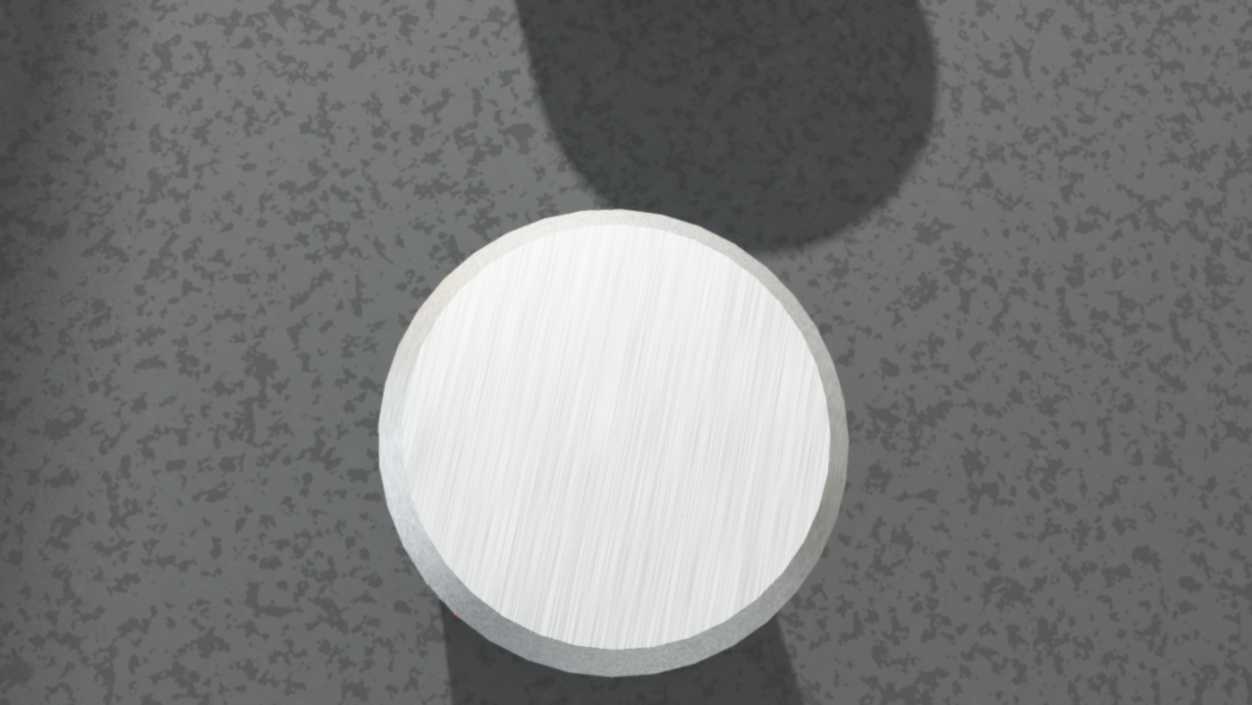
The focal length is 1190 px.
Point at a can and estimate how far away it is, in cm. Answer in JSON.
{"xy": [613, 443], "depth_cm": 18.3}
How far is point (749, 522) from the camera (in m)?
0.182
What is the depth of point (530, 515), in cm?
17.9
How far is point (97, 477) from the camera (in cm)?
28.2
